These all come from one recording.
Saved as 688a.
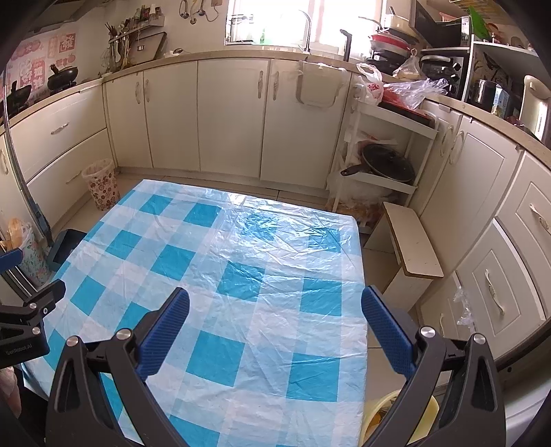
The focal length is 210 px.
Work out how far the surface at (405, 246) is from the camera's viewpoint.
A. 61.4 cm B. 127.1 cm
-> A
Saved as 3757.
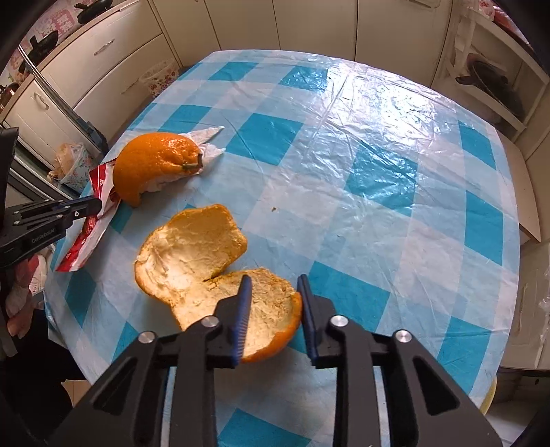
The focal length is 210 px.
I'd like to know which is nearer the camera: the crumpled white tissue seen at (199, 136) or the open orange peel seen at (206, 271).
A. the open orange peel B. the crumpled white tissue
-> A
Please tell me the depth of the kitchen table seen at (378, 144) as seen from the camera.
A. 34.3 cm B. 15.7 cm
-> B
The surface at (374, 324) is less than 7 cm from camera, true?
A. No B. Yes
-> A
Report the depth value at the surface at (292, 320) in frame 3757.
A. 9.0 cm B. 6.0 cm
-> A
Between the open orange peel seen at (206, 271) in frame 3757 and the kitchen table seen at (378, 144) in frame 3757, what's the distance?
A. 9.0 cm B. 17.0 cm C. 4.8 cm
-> B
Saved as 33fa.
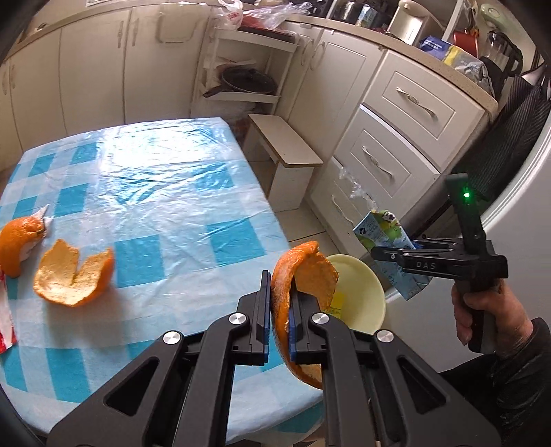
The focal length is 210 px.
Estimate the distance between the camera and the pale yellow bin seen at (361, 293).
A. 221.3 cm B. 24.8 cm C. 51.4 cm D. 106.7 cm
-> C
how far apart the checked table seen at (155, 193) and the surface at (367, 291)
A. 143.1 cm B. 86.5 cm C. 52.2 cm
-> C
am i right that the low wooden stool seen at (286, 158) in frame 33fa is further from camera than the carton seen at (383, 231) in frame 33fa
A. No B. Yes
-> B
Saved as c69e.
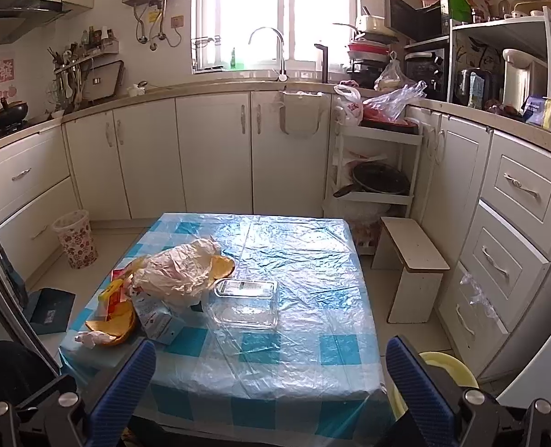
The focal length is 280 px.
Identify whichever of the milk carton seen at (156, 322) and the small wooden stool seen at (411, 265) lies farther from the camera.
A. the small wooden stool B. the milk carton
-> A
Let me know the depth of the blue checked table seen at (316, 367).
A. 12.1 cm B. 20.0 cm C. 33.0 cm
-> C
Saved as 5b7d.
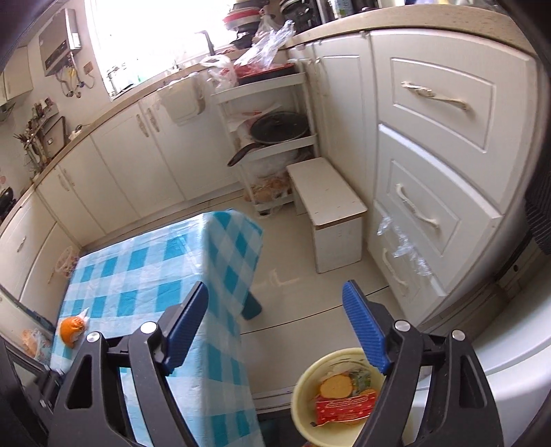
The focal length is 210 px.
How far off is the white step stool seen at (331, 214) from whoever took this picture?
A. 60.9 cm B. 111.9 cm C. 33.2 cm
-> A
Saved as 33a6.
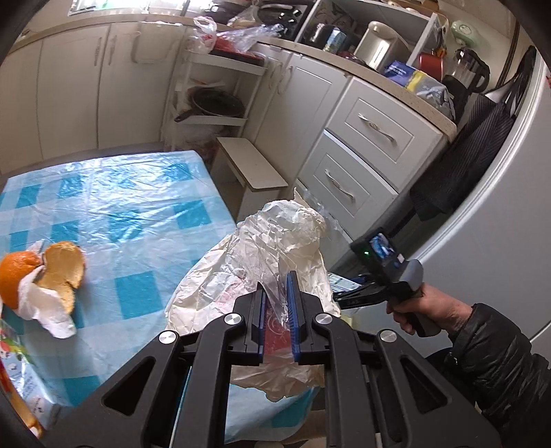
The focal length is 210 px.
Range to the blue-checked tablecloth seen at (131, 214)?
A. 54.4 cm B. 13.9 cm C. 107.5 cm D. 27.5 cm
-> D
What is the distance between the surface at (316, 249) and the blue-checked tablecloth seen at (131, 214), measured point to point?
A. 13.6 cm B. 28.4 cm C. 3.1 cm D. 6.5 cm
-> B
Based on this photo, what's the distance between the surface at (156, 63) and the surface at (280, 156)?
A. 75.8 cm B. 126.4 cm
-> A
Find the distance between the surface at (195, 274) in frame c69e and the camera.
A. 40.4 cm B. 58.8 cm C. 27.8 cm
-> A
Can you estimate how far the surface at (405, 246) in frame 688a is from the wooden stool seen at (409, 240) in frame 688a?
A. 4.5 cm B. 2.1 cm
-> A
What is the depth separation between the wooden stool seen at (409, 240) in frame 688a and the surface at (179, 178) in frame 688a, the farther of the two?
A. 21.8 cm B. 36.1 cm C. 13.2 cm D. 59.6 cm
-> D
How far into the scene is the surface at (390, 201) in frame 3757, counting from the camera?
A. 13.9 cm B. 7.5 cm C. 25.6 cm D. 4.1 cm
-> A
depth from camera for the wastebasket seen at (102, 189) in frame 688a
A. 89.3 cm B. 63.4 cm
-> A
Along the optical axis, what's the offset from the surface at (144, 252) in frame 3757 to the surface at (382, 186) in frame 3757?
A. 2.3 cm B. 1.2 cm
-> A
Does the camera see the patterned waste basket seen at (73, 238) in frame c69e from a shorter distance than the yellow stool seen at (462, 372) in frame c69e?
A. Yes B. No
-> B
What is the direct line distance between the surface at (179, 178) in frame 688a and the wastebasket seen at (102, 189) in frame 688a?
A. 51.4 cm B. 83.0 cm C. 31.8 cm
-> A
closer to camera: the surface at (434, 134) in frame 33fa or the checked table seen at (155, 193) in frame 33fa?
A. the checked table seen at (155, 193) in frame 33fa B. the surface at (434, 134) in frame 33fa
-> A
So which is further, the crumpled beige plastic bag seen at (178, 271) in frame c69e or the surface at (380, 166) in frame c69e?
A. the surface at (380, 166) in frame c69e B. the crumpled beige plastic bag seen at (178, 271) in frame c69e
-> A
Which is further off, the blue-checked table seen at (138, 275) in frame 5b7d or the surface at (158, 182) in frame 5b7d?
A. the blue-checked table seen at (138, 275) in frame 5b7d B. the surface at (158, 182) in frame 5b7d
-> B
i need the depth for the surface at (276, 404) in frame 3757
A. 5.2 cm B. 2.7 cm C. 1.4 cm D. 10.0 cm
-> D
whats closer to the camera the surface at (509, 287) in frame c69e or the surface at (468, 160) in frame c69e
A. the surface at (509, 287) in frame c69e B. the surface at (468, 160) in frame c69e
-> A
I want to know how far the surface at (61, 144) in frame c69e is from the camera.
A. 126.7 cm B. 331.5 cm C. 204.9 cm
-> A
